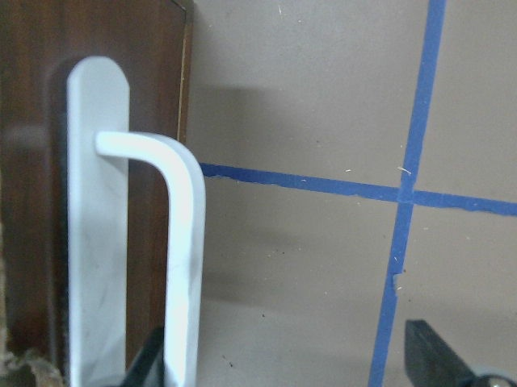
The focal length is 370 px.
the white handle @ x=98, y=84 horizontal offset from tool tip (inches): left by 3
